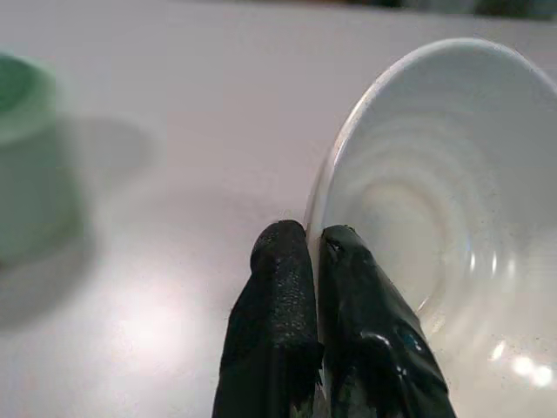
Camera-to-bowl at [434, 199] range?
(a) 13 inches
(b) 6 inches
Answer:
b
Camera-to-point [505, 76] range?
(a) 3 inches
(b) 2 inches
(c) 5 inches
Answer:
c
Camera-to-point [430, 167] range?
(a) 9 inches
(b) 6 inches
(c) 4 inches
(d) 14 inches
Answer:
b
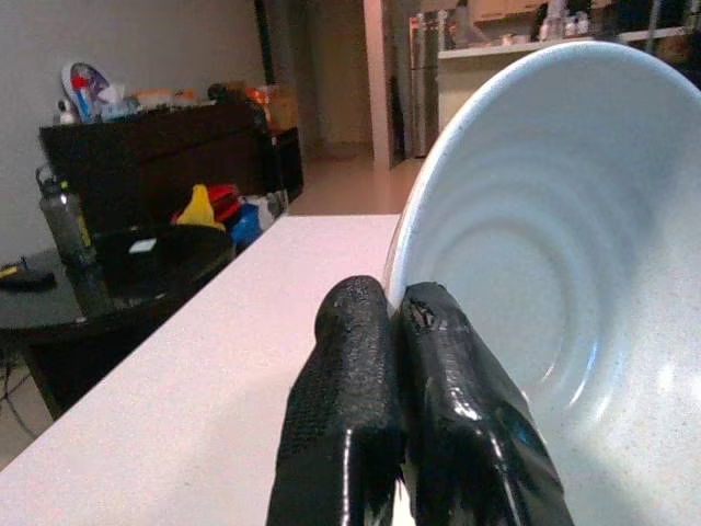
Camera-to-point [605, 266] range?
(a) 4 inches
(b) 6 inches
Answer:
b
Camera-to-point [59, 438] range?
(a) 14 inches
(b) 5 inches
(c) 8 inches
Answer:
a
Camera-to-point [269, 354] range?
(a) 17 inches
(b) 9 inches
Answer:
a
